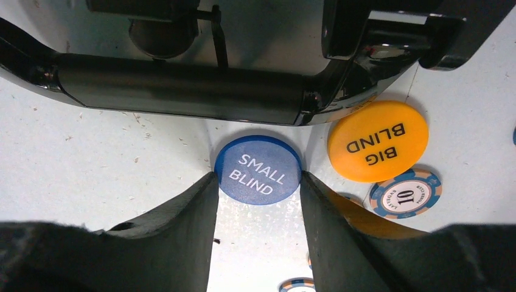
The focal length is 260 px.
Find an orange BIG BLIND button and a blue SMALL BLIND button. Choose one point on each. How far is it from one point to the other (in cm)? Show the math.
Orange BIG BLIND button: at (378, 137), depth ≈ 12.9 cm
Blue SMALL BLIND button: at (257, 162), depth ≈ 14.1 cm
Gap across the image ≈ 6.2 cm
Depth gap = 14.1 - 12.9 = 1.2 cm
Straight-line distance = √(gap across the image² + depth gap²) = √(6.2² + 1.2²) = 6.3 cm
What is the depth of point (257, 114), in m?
0.101
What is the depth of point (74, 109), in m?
0.129
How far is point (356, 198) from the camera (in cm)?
16.0
